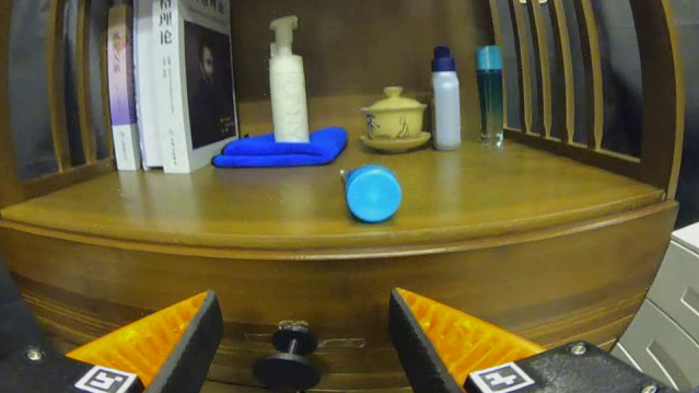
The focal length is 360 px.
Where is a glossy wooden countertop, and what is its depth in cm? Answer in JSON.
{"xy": [207, 207], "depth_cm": 25.5}
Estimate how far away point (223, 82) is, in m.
0.49
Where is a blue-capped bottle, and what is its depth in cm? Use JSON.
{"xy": [372, 194], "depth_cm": 19.7}
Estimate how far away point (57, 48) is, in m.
0.31
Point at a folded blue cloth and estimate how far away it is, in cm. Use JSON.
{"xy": [281, 149], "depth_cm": 39.1}
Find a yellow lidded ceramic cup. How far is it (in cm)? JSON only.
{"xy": [394, 119], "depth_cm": 39.9}
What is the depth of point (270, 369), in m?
0.16
